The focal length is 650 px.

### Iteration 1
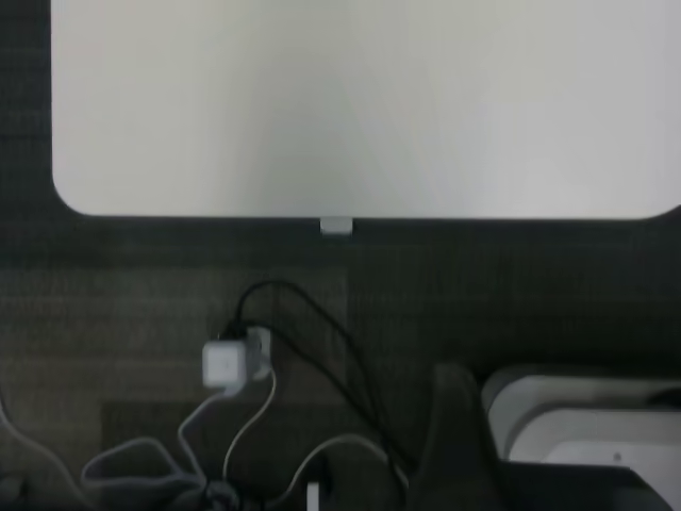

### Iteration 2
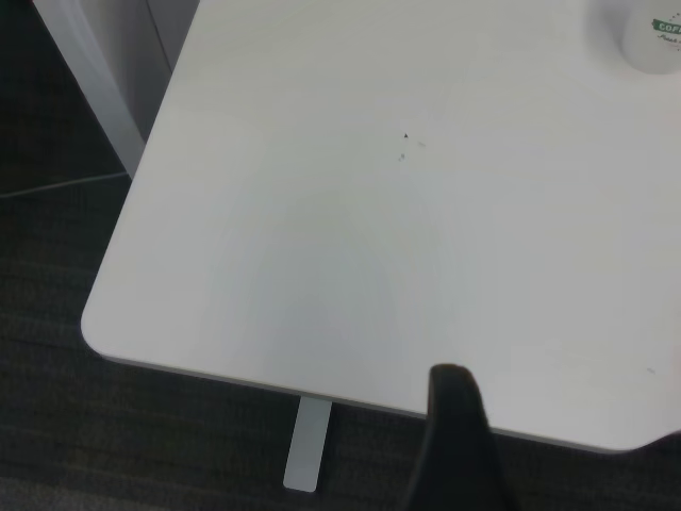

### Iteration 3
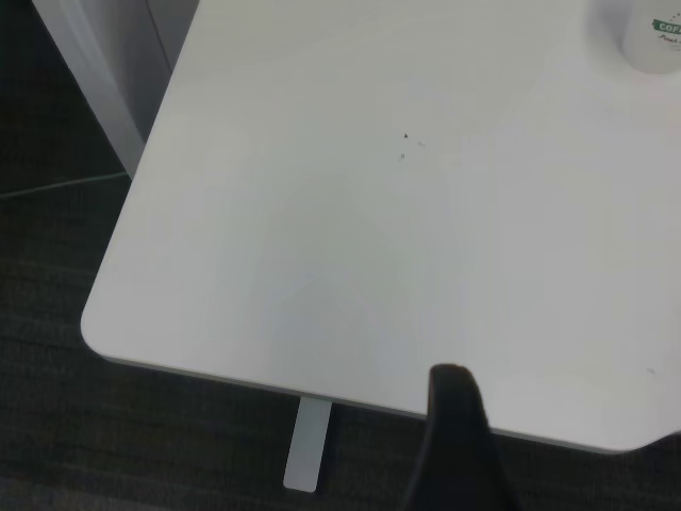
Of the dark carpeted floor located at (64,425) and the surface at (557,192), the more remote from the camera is the dark carpeted floor located at (64,425).
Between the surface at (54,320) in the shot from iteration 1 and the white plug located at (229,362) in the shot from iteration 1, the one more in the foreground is the white plug located at (229,362) in the shot from iteration 1.
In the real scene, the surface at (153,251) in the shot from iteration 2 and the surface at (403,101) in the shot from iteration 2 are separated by 251 millimetres, point to point.
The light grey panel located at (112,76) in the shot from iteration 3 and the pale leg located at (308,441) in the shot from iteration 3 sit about 991 millimetres from each other.
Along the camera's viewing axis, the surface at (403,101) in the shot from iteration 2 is 580 millimetres out.
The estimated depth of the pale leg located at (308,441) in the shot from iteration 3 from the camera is 1387 millimetres.
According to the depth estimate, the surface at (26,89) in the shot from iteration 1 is 1226 millimetres from the camera.
